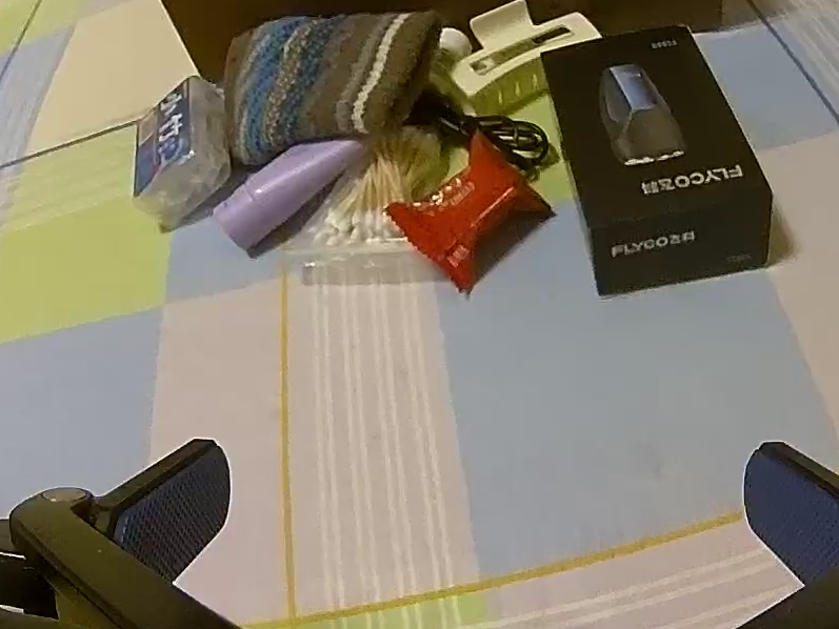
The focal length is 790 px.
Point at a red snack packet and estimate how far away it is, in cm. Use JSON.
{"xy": [445, 227], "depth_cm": 35.2}
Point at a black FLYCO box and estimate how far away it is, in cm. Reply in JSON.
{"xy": [674, 194], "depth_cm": 31.5}
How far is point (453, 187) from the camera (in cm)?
35.2
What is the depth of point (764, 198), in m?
0.309
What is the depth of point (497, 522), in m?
0.291
